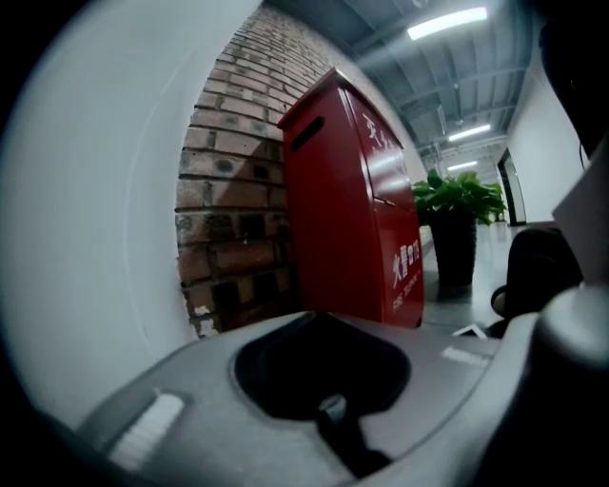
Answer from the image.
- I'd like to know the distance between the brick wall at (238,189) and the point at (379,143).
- 28.6 centimeters.
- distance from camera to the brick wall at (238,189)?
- 25.7 centimeters.
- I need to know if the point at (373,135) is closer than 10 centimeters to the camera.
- No.
